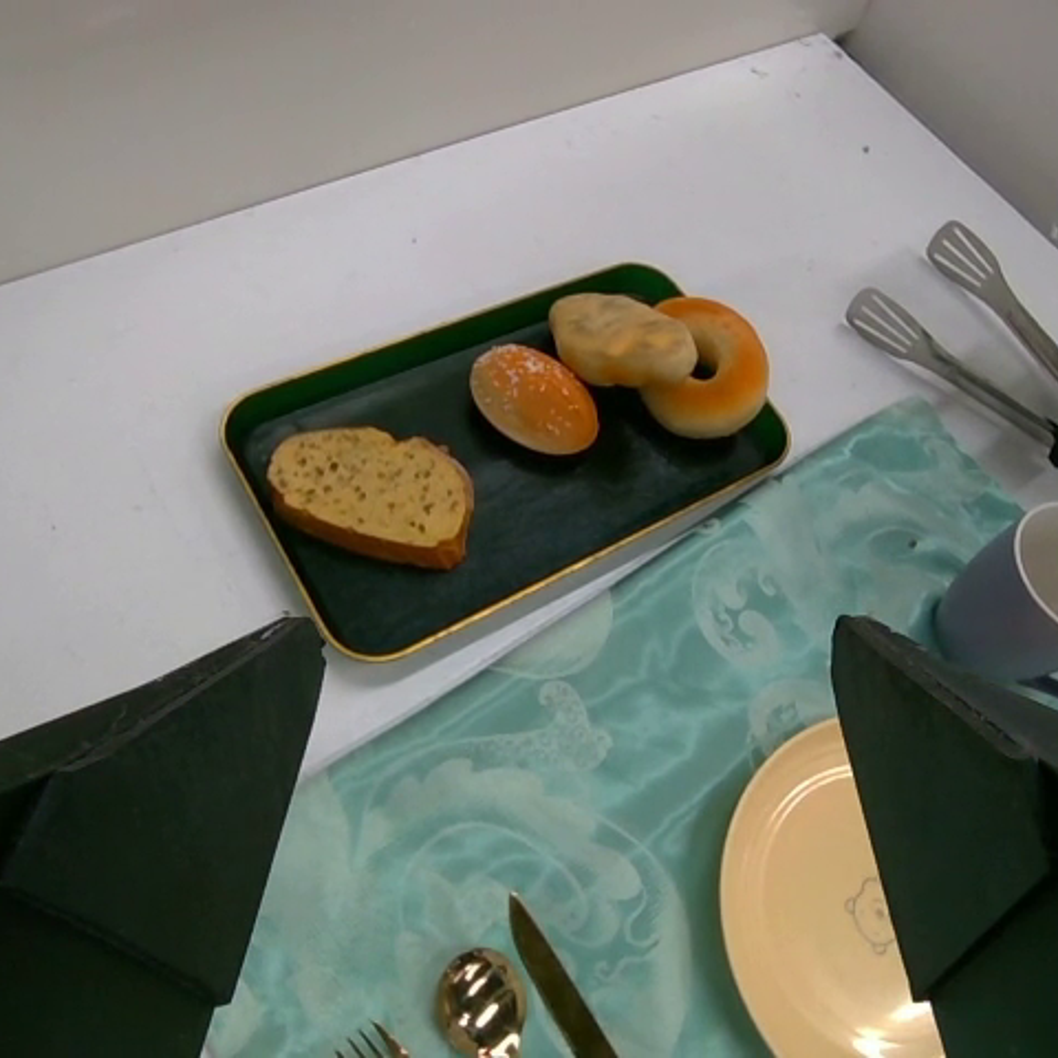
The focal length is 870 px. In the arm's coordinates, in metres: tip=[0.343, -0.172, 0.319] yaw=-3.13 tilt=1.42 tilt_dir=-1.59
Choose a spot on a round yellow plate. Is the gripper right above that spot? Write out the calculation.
Round yellow plate: at (794, 880)
Going straight down, the gripper lands at: (468, 893)
Offset right in the image: about 0.164 m
Offset up in the image: about 0.009 m
Image right, in the arm's axes = (cos(yaw), sin(yaw)) = (cos(-3.13), sin(-3.13)) = (-1.000, -0.012)
Image up, in the arm's axes = (-sin(yaw), cos(yaw)) = (0.012, -1.000)
Move = offset right * image right + offset up * image up = 0.164 * (-1.000, -0.012) + 0.009 * (0.012, -1.000) = (-0.164, -0.011) m
New position = tip + move = (0.343, -0.172) + (-0.164, -0.011) = (0.179, -0.183) m
Length of the move = sqrt((-0.164)^2 + (-0.011)^2) = 0.164 m
Lined up (within 0.02 m)? 0.164 >= 0.02, so no
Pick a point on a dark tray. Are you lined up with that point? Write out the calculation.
Dark tray: at (552, 530)
Going straight down, the gripper lands at: (468, 893)
Offset right in the image: about 0.035 m
Offset up in the image: about 0.199 m
Image right, in the arm's axes = (cos(yaw), sin(yaw)) = (cos(-3.13), sin(-3.13)) = (-1.000, -0.012)
Image up, in the arm's axes = (-sin(yaw), cos(yaw)) = (0.012, -1.000)
Move = offset right * image right + offset up * image up = 0.035 * (-1.000, -0.012) + 0.199 * (0.012, -1.000) = (-0.033, -0.199) m
New position = tip + move = (0.343, -0.172) + (-0.033, -0.199) = (0.310, -0.371) m
Length of the move = sqrt((-0.033)^2 + (-0.199)^2) = 0.202 m
Lined up (within 0.02 m)? 0.202 >= 0.02, so no
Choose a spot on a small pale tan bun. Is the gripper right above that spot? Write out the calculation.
Small pale tan bun: at (620, 336)
Going straight down, the gripper lands at: (468, 893)
Offset right in the image: about 0.062 m
Offset up in the image: about 0.288 m
Image right, in the arm's axes = (cos(yaw), sin(yaw)) = (cos(-3.13), sin(-3.13)) = (-1.000, -0.012)
Image up, in the arm's axes = (-sin(yaw), cos(yaw)) = (0.012, -1.000)
Move = offset right * image right + offset up * image up = 0.062 * (-1.000, -0.012) + 0.288 * (0.012, -1.000) = (-0.059, -0.289) m
New position = tip + move = (0.343, -0.172) + (-0.059, -0.289) = (0.284, -0.461) m
Length of the move = sqrt((-0.059)^2 + (-0.289)^2) = 0.295 m
Lined up (within 0.02 m)? 0.295 >= 0.02, so no
